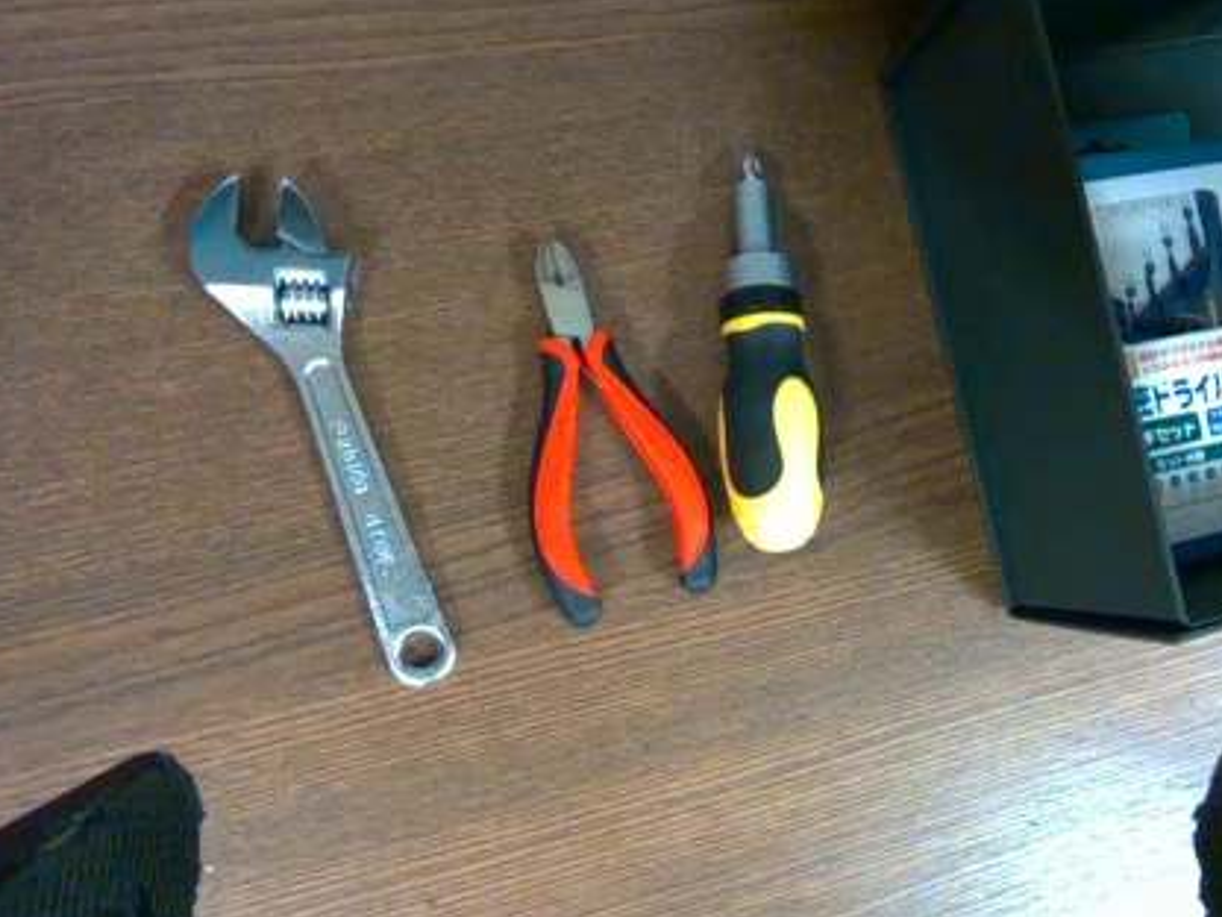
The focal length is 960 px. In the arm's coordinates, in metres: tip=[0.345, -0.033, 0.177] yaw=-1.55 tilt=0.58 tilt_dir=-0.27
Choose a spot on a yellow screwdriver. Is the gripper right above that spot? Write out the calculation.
Yellow screwdriver: pixel (768, 398)
Where the gripper would land: (599, 649)
Error right in the image ≈ 0.044 m
Error up in the image ≈ 0.072 m
Image right, in the arm's axes = (cos(yaw), sin(yaw)) = (cos(-1.55), sin(-1.55)) = (0.021, -1.000)
Image up, in the arm's axes = (-sin(yaw), cos(yaw)) = (1.000, 0.021)
Move = error right × image right + error up × image up = 0.044 × (0.021, -1.000) + 0.072 × (1.000, 0.021) = (0.073, -0.042) m
New position = tip + move = (0.345, -0.033) + (0.073, -0.042) = (0.418, -0.075) m
Distance to move = √(0.073² + (-0.042)²) = 0.084 m
Lined up (within 0.02 m)? 0.084 ≥ 0.02, so no
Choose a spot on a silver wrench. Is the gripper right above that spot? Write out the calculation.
Silver wrench: pixel (280, 283)
Where the gripper would land: (599, 649)
Error right in the image ≈ -0.090 m
Error up in the image ≈ 0.101 m
Image right, in the arm's axes = (cos(yaw), sin(yaw)) = (cos(-1.55), sin(-1.55)) = (0.021, -1.000)
Image up, in the arm's axes = (-sin(yaw), cos(yaw)) = (1.000, 0.021)
Move = error right × image right + error up × image up = -0.090 × (0.021, -1.000) + 0.101 × (1.000, 0.021) = (0.099, 0.092) m
New position = tip + move = (0.345, -0.033) + (0.099, 0.092) = (0.444, 0.059) m
Distance to move = √(0.099² + 0.092²) = 0.135 m
Lined up (within 0.02 m)? 0.135 ≥ 0.02, so no
